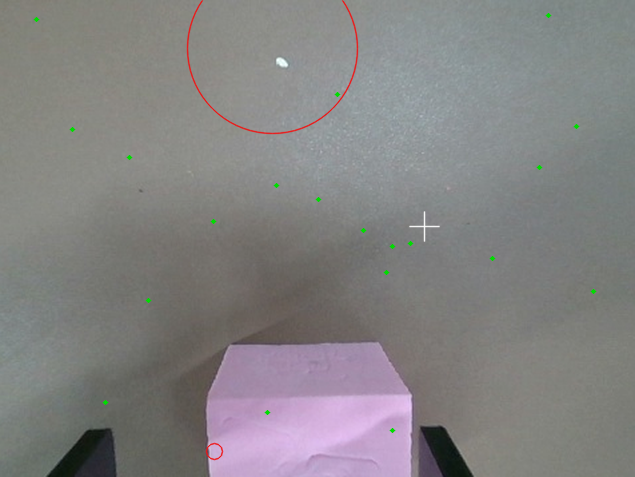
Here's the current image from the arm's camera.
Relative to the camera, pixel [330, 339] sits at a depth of 8.4 inches.
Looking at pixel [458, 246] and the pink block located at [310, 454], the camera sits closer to the pink block located at [310, 454].
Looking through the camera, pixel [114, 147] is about 8.0 inches away.
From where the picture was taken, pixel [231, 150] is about 8.1 inches away.
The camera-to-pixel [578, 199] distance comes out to 8.5 inches.
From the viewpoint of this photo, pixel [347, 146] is 8.2 inches away.
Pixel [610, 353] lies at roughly 8.7 inches from the camera.
